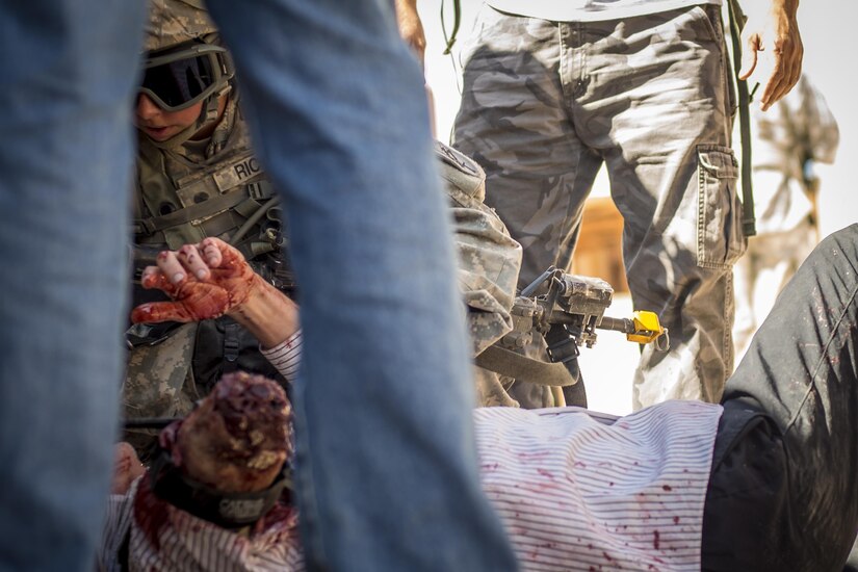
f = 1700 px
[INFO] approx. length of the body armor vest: 0.6m
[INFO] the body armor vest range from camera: 3.1m
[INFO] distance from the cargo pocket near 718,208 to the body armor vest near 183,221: 1.1m
